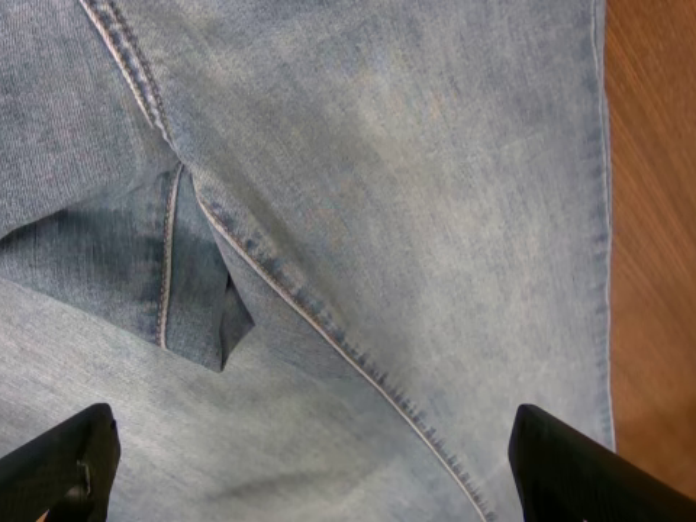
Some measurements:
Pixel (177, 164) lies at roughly 19.4 centimeters from the camera.
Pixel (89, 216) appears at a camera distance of 18.4 centimeters.
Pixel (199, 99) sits 18.7 centimeters from the camera.
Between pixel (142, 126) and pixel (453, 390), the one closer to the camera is pixel (142, 126).
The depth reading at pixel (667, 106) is 28.8 centimeters.
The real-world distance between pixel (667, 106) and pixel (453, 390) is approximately 21.8 centimeters.
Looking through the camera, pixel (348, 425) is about 30.3 centimeters away.
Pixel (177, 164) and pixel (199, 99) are 2.8 centimeters apart.
